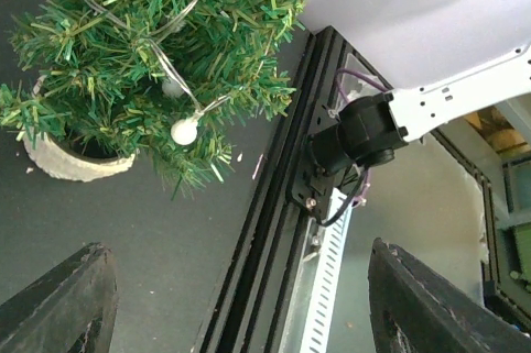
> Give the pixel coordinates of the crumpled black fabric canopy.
I don't see any crumpled black fabric canopy in this image.
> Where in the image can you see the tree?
[154, 61]
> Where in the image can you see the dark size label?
No dark size label in view, so I can't say.
